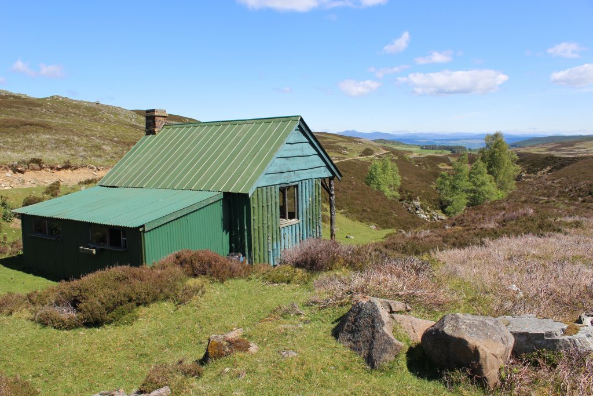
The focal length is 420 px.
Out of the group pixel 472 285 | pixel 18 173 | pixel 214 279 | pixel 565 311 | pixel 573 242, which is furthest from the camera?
pixel 18 173

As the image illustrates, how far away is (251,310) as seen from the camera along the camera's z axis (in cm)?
1040

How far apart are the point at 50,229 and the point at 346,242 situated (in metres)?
14.6

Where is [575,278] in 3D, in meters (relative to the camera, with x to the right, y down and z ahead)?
(6.58, 1.89, 9.98)

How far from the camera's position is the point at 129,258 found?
12969mm

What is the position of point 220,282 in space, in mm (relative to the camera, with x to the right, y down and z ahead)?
(-2282, 2534, 12664)

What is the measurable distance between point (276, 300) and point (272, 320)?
5.69 feet

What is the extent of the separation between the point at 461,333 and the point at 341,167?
53.0 meters

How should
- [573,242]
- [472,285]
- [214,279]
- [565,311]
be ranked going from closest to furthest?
[565,311]
[472,285]
[214,279]
[573,242]

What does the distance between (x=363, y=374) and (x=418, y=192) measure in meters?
55.0

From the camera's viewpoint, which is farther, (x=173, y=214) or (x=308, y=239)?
(x=308, y=239)

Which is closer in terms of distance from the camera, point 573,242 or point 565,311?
point 565,311

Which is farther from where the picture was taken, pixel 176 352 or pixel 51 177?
pixel 51 177

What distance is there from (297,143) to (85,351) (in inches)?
436

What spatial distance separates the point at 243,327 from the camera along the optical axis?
9.28 metres

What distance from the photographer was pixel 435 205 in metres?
55.6

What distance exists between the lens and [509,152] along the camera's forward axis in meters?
72.9

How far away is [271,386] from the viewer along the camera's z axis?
6.51 m

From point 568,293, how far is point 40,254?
16.8 m

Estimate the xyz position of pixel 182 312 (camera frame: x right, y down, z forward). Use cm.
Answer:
(-287, 287, 1062)

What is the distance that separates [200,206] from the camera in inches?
561

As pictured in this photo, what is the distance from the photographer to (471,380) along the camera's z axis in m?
6.14

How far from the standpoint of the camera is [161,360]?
331 inches
